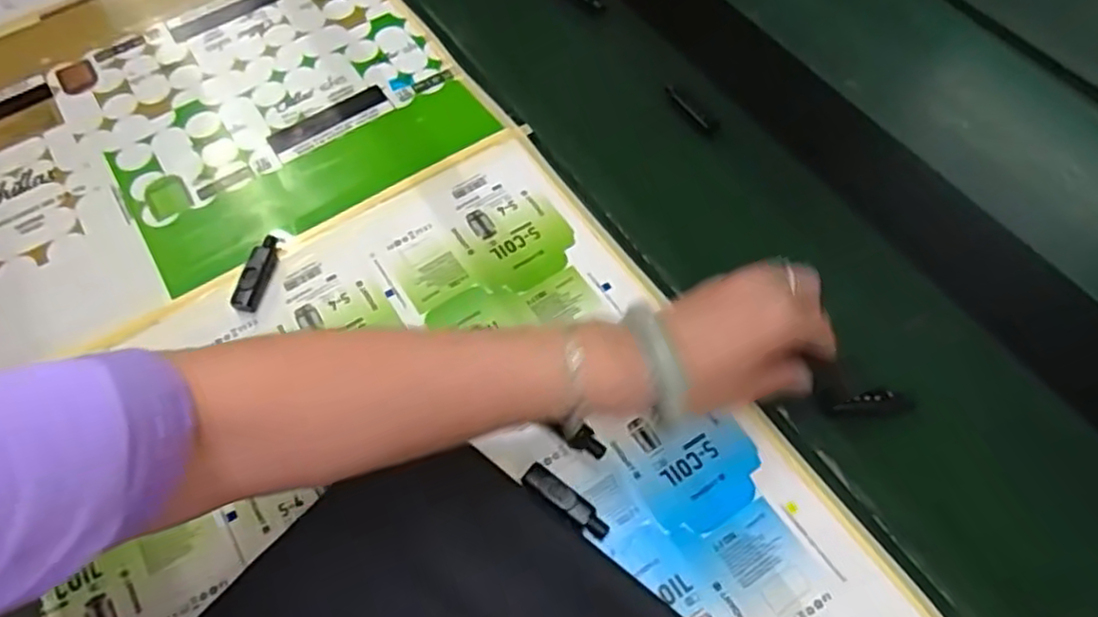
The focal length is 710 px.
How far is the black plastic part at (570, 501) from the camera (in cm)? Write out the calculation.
Opposite edges: (527, 471), (608, 532)
Actual span ~ 5.9 cm
Span in the image = sqrt((608 - 527)**2 + (532 - 471)**2) = 101 px
Distance = focal length * actual span / span in the image = 710 * 5.9 / 101 = 41.5 cm
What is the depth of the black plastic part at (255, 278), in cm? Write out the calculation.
Opposite edges: (274, 235), (239, 311)
Actual span ~ 5.8 cm
Span in the image = sqrt((274 - 239)**2 + (311 - 235)**2) = 84 px
Distance = focal length * actual span / span in the image = 710 * 5.8 / 84 = 49.0 cm
